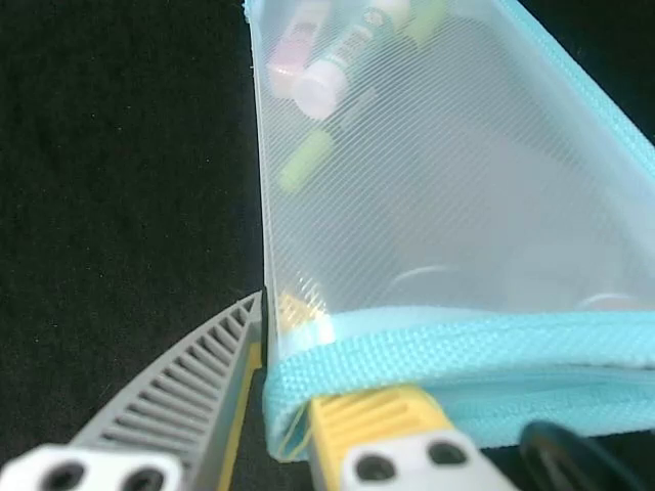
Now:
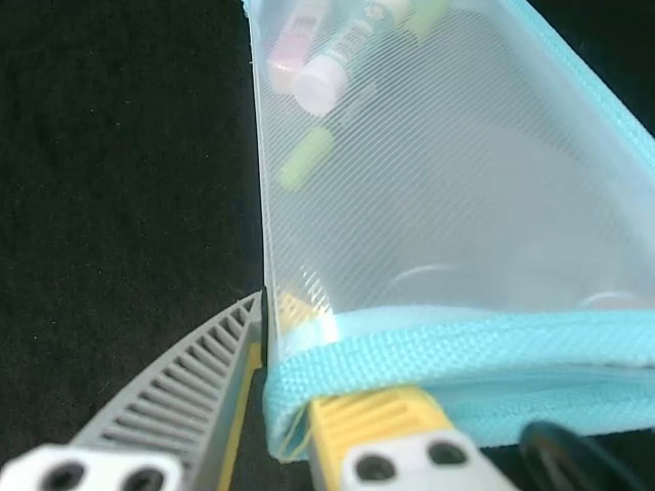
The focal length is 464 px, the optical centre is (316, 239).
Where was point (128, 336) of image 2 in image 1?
[129, 338]
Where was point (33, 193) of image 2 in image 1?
[34, 197]
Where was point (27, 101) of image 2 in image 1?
[28, 106]
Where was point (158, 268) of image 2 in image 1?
[158, 271]
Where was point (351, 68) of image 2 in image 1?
[351, 72]
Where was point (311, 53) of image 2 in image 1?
[311, 58]
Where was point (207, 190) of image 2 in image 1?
[207, 194]
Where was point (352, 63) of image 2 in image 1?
[352, 68]
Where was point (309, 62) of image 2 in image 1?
[309, 67]
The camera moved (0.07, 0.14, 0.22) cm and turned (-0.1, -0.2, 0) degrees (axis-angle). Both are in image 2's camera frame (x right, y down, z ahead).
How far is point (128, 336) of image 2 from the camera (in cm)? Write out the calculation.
In image 1: (129, 338)
Lens distortion: small
Corrected for the turn = (129, 338) rotated by (0.1, 0.2, 0) degrees = (131, 337)
Shift in x = 131 - 128 = 3 px, too small to triangulate
Depth by eye ≈ 25.3 cm
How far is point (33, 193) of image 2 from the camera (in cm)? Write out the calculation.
In image 1: (34, 197)
Lens distortion: small
Corrected for the turn = (34, 197) rotated by (0.1, 0.2, 0) degrees = (36, 196)
Shift in x = 36 - 33 = 3 px, too small to triangulate
Depth by eye ≈ 24.8 cm
